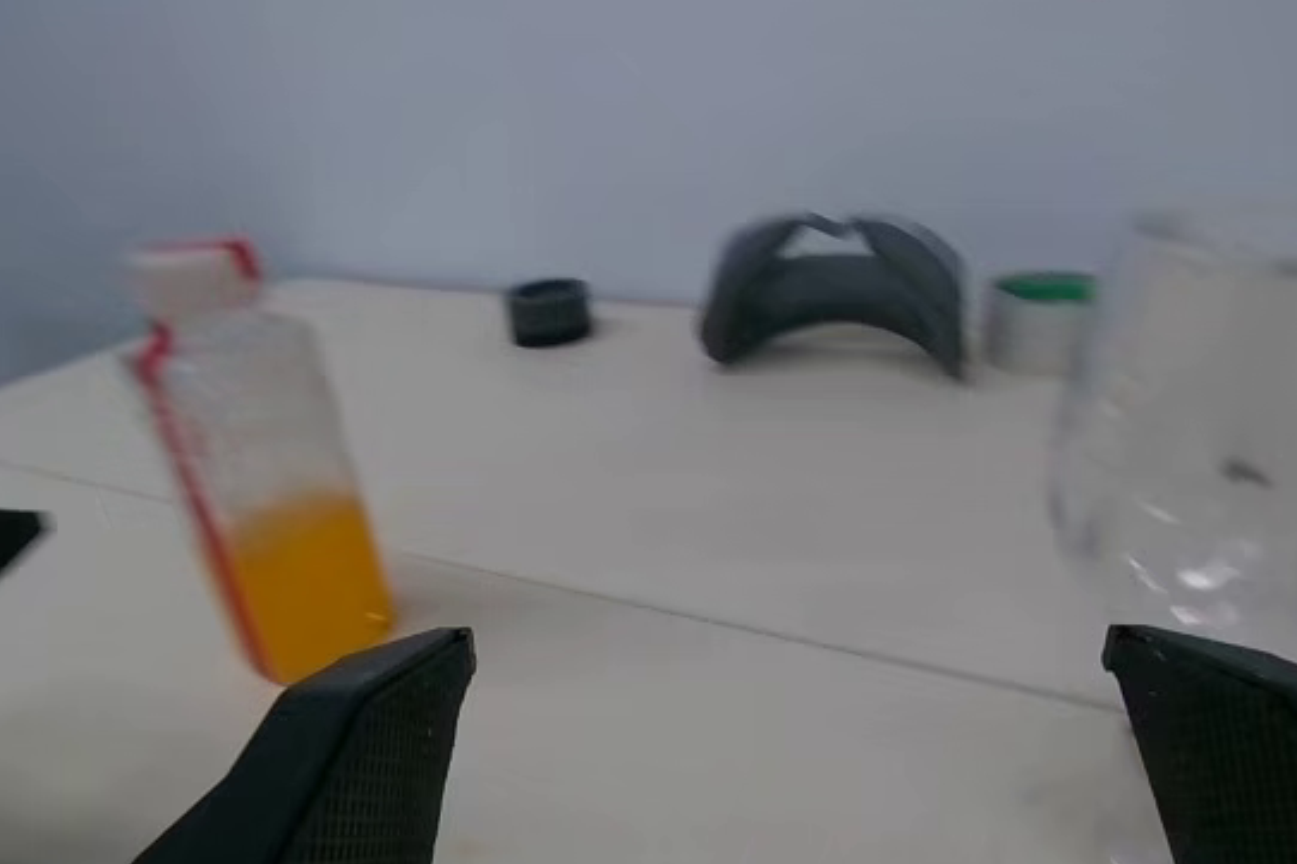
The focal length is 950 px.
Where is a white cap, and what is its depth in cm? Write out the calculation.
Position in the image: (199, 278)
Edge pixels: (188, 245), (205, 312)
Size in the image = sqrt((205 - 188)^2 + (312 - 245)^2) = 69 px
Actual size: about 2.1 cm
Depth = focal length * actual size / size in the image = 950 * 2.1 / 69 = 28.9 cm
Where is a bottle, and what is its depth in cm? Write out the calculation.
Position in the image: (226, 369)
Edge pixels: (179, 481), (337, 420)
Size in the image = sqrt((337 - 179)^2 + (481 - 420)^2) = 169 px
Actual size: about 5.6 cm
Depth = focal length * actual size / size in the image = 950 * 5.6 / 169 = 31.5 cm
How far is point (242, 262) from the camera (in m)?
0.304
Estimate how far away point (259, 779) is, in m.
0.067
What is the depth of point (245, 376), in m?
0.310
